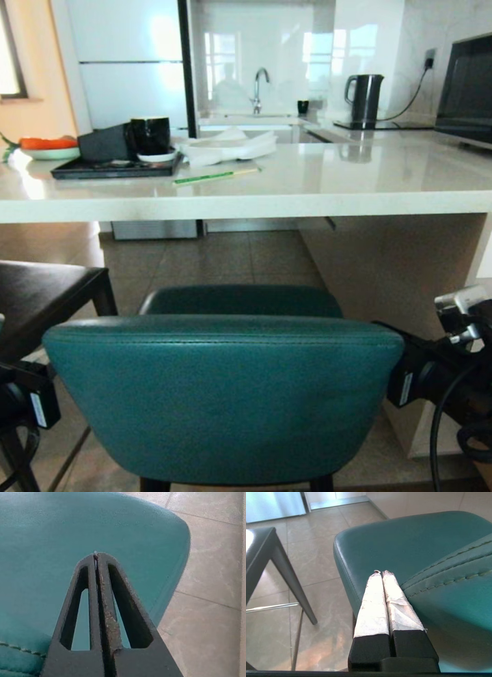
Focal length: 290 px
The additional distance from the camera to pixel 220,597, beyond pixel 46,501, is 0.87 meters.
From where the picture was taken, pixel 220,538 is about 1.49 meters away.
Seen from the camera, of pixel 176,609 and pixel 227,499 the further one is pixel 227,499.
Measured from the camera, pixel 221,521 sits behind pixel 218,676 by 0.61 meters.
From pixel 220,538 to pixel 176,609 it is 0.55 meters.
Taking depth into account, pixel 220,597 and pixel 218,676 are 0.34 meters apart.
